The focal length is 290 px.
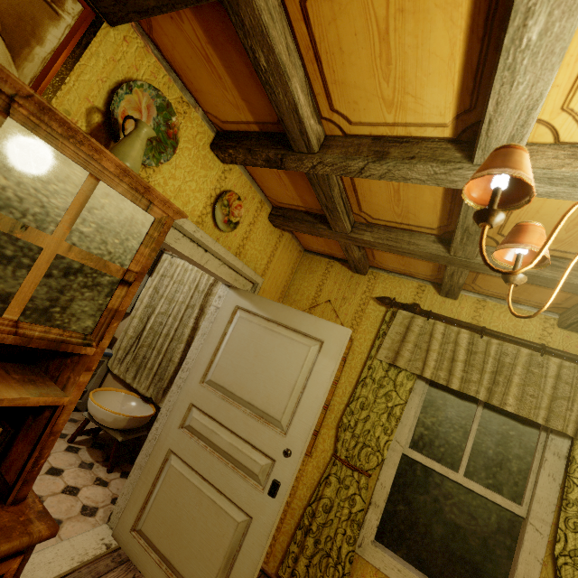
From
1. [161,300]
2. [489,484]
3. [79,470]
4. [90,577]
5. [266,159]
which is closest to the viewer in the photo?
[266,159]

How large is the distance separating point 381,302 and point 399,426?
107cm

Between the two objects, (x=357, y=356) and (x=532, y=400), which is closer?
(x=532, y=400)

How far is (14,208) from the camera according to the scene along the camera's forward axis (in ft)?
2.68

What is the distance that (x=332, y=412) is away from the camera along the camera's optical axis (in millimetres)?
2682

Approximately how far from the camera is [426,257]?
205 centimetres

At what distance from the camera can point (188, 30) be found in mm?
1259

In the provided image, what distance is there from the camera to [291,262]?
319 centimetres

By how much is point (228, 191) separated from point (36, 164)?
1.36 metres

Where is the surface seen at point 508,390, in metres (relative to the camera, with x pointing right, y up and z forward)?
(1.62, -0.75, 2.12)

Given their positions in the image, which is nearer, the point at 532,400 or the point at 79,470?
the point at 532,400

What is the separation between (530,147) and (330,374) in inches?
60.7

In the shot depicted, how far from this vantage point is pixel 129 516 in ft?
7.11

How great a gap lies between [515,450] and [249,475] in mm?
1997

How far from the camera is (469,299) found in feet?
8.41

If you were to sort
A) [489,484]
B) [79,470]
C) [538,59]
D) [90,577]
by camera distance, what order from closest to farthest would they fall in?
1. [538,59]
2. [90,577]
3. [489,484]
4. [79,470]

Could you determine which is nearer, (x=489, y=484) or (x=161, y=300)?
(x=489, y=484)

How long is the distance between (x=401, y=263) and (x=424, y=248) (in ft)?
2.15

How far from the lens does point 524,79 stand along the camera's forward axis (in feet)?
2.70

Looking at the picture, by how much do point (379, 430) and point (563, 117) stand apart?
2.24 m

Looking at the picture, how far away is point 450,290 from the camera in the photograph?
96.6 inches

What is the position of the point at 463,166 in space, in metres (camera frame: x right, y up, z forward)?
(0.71, 0.50, 1.18)

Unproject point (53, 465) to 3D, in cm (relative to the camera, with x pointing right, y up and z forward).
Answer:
(-216, -162, 265)
